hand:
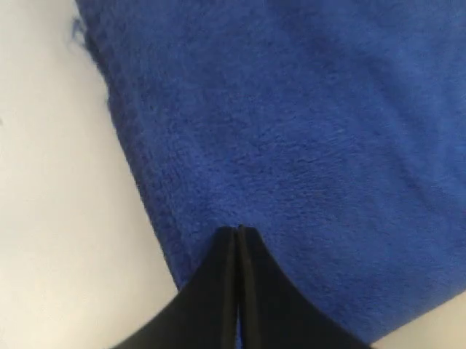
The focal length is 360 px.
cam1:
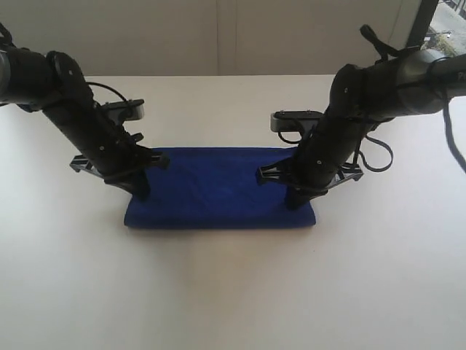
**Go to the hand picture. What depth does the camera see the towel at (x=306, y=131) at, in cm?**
14.0 cm

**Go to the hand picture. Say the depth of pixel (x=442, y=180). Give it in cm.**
15.7 cm

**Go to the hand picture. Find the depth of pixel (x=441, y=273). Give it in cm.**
15.7 cm

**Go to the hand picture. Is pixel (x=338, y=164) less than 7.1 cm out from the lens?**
no

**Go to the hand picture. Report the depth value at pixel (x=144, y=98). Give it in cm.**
12.3 cm

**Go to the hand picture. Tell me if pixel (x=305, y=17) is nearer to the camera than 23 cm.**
yes

